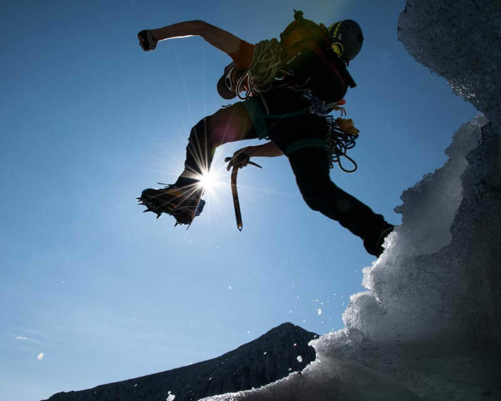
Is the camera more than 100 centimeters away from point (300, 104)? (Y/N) Y.
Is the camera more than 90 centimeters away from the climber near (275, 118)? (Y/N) Y.
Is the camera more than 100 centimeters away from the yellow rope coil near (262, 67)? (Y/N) Y.
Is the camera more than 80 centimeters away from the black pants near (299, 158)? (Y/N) Y.
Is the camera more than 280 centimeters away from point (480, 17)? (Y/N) N.
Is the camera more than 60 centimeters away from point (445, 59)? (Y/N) Y.
